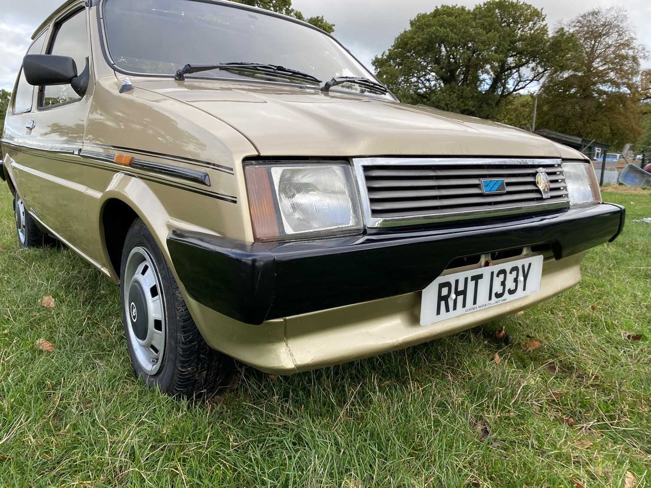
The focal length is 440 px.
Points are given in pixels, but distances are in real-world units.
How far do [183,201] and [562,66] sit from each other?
30.5 m

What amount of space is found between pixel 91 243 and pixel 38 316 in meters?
0.59

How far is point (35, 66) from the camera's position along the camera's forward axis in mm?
1909

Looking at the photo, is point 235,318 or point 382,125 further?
point 382,125

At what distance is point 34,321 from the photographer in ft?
7.22

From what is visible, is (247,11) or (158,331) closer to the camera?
(158,331)

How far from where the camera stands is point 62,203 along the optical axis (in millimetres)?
2332

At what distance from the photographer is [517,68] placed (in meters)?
27.9

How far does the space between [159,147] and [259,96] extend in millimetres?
429

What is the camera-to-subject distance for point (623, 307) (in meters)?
2.58

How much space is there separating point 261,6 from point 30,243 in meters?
20.6

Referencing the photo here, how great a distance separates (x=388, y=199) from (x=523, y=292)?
2.51ft

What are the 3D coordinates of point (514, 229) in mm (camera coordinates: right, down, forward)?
(619, -48, 1454)

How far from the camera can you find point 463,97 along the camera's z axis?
2634 centimetres

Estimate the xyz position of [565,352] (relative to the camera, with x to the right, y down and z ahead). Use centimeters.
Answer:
(112, 50, 207)

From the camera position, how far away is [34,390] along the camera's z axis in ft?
5.26

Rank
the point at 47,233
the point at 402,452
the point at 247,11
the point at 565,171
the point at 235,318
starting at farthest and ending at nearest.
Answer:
the point at 47,233, the point at 247,11, the point at 565,171, the point at 402,452, the point at 235,318

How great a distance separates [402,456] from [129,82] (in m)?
1.67

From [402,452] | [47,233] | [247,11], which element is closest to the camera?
[402,452]

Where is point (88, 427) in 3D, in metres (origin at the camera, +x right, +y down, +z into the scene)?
(-0.76, 0.59, 1.43)

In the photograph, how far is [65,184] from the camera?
7.27ft

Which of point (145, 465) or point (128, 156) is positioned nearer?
point (145, 465)

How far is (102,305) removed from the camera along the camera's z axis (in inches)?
95.7
